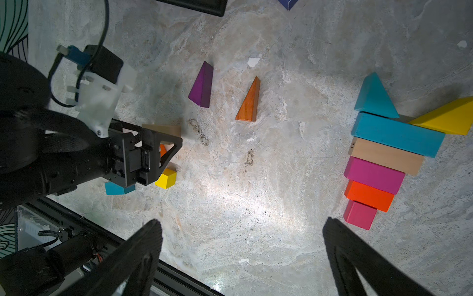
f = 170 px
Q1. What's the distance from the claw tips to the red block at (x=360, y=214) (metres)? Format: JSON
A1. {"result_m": 0.210}

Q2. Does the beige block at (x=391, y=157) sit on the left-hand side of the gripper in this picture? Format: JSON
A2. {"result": false}

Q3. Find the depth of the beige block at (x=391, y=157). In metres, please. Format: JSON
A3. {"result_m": 0.213}

